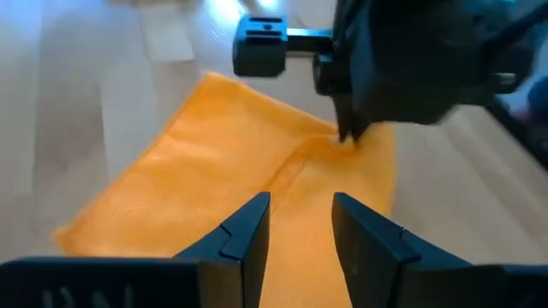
Input: distance left right from fingers to the orange towel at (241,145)?
A: right 0.043m
B: left 0.043m
Output: B
Input: How far back from the lens is the orange towel?
A: 0.677m
B: 0.413m
C: 0.252m
Output: C
